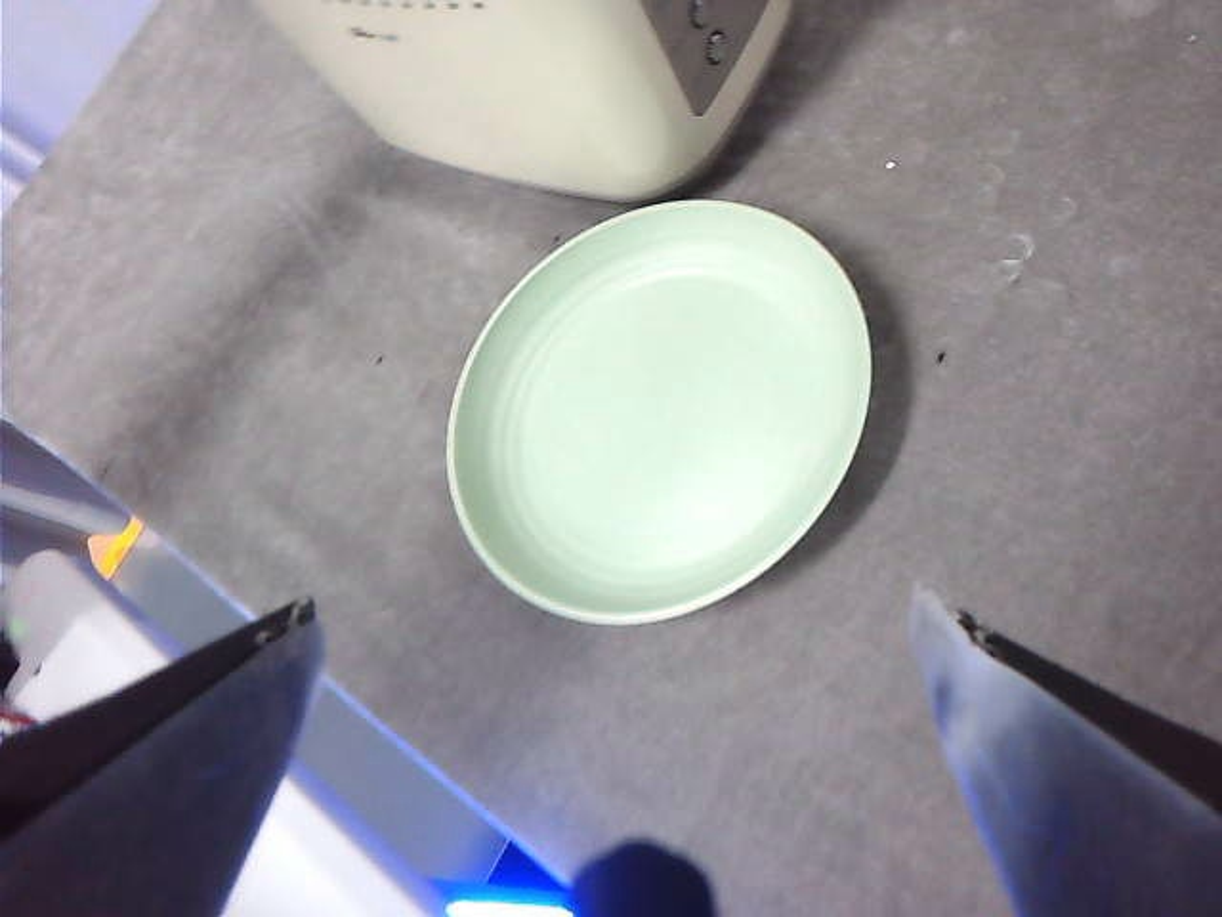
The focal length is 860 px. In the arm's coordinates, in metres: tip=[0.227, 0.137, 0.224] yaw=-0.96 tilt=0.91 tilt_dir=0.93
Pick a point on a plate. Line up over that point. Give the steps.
Plate: at (657, 413)
Spot straight below the gripper: (838, 781)
Gap right in the picture ≈ -0.062 m
Gap up in the picture ≈ 0.157 m
Picture right, in the arm's axes = (cos(yaw), sin(yaw)) = (cos(-0.96), sin(-0.96)) = (0.574, -0.819)
Picture up, in the arm's axes = (-sin(yaw), cos(yaw)) = (0.819, 0.574)
Move = gap right × picture right + gap up × picture up = -0.062 × (0.574, -0.819) + 0.157 × (0.819, 0.574) = (0.093, 0.141) m
Goal = tip + move = (0.227, 0.137) + (0.093, 0.141) = (0.320, 0.278) m
Length of the move = √(0.093² + 0.141²) = 0.169 m
Lined up to begin with (within 0.02 m)? 0.169 ≥ 0.02, so no
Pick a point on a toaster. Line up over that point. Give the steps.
Toaster: at (535, 96)
Spot straight below the gripper: (838, 781)
Gap right in the picture ≈ -0.084 m
Gap up in the picture ≈ 0.267 m
Picture right, in the arm's axes = (cos(yaw), sin(yaw)) = (cos(-0.96), sin(-0.96)) = (0.574, -0.819)
Picture up, in the arm's axes = (-sin(yaw), cos(yaw)) = (0.819, 0.574)
Move = gap right × picture right + gap up × picture up = -0.084 × (0.574, -0.819) + 0.267 × (0.819, 0.574) = (0.170, 0.222) m
Goal = tip + move = (0.227, 0.137) + (0.170, 0.222) = (0.397, 0.359) m
Length of the move = √(0.170² + 0.222²) = 0.280 m
Lined up to begin with (within 0.02 m)? 0.280 ≥ 0.02, so no
